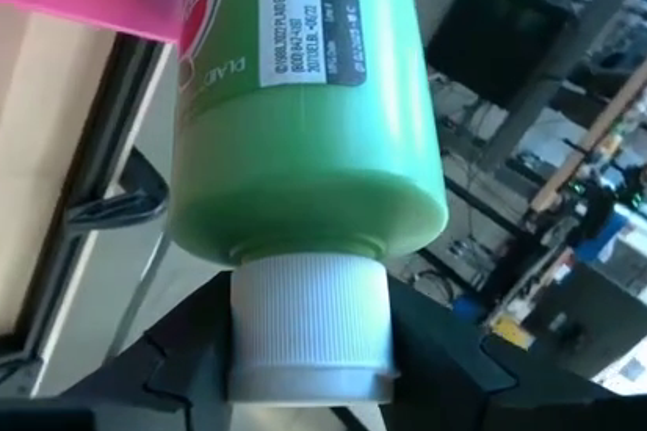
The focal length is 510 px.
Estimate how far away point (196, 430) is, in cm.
6.3
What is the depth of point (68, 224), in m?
0.328
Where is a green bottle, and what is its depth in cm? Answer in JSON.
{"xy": [307, 198], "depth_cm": 8.2}
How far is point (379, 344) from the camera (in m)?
0.084
